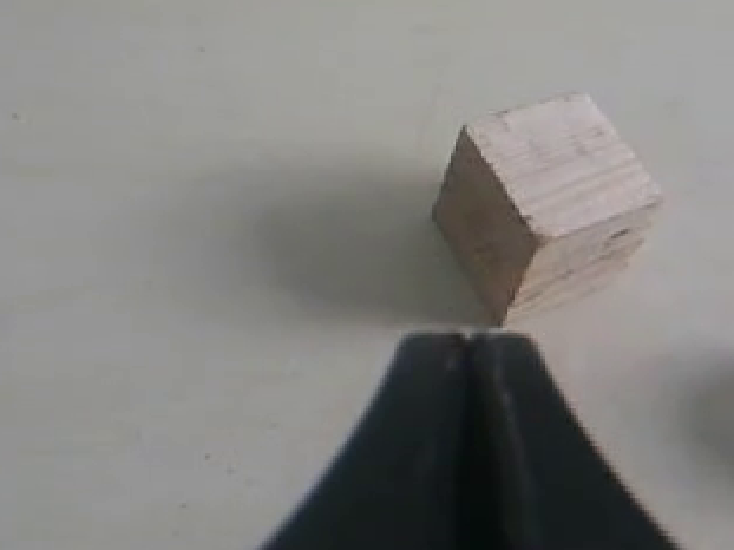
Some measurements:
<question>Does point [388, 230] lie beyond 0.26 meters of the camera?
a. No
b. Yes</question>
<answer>b.</answer>
